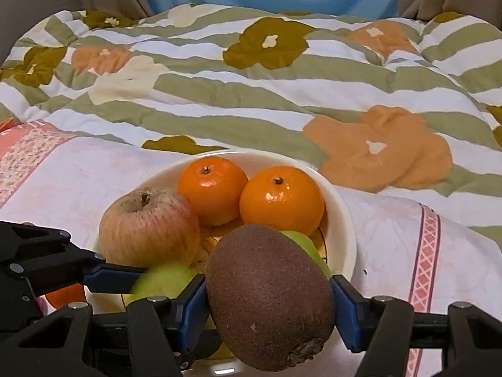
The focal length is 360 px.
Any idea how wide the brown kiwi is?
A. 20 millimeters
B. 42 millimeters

B.

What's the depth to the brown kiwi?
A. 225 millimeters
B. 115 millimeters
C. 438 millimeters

B.

